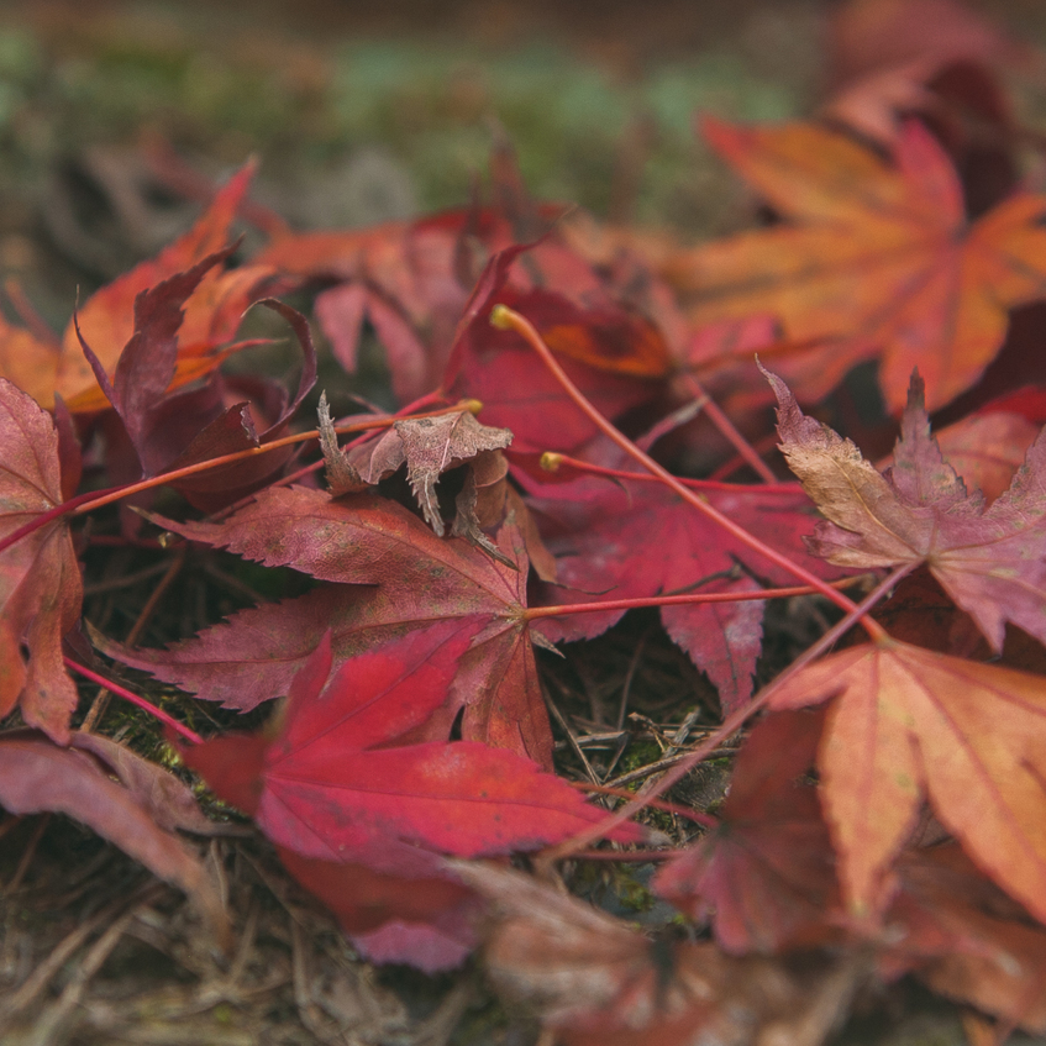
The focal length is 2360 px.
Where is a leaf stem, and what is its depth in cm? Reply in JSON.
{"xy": [241, 456], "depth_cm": 27.6}
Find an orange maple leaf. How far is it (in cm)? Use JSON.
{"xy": [871, 262], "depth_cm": 33.8}
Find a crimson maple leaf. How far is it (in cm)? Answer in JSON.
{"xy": [1031, 505], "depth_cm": 26.6}
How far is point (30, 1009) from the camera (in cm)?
24.6
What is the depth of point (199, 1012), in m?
0.248
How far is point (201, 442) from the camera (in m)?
0.277
